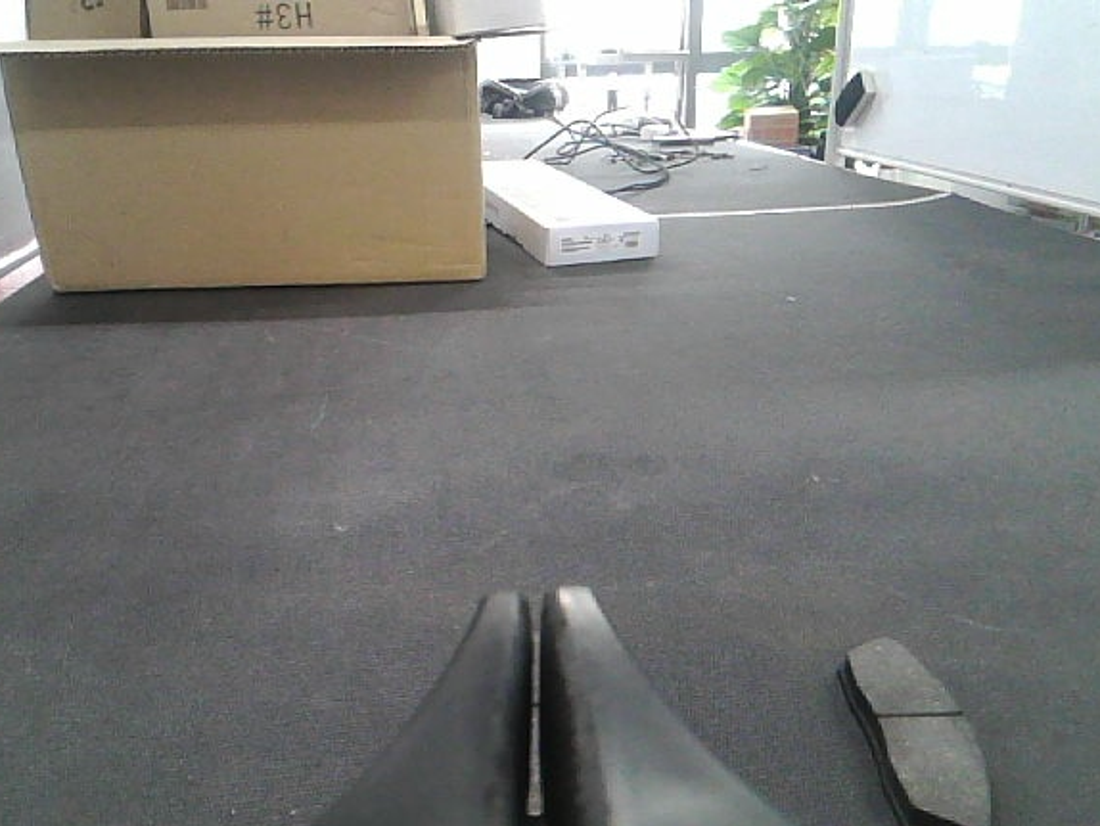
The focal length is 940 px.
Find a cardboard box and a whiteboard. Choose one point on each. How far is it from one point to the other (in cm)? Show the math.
Cardboard box: pixel (225, 161), depth: about 97.2 cm
Whiteboard: pixel (1035, 100), depth: about 134.3 cm
Gap across the image: about 103.9 cm
Depth gap = 134.3 - 97.2 = 37.1 cm
Distance = sqrt(gap across the image^2 + depth gap^2) = sqrt(103.9^2 + 37.1^2) = 110.3 cm
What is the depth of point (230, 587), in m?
0.469
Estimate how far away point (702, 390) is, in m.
0.719
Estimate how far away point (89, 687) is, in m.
0.401
